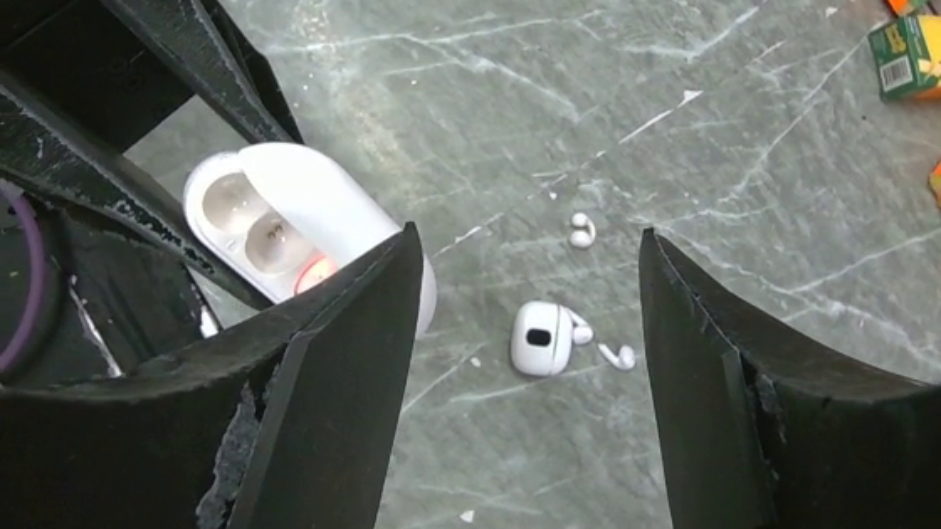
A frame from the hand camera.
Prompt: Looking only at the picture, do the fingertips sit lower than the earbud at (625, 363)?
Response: no

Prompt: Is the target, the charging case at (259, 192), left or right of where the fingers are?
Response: left

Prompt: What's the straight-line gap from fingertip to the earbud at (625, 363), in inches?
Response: 15.8in

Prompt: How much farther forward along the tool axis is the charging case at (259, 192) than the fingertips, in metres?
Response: 0.008m

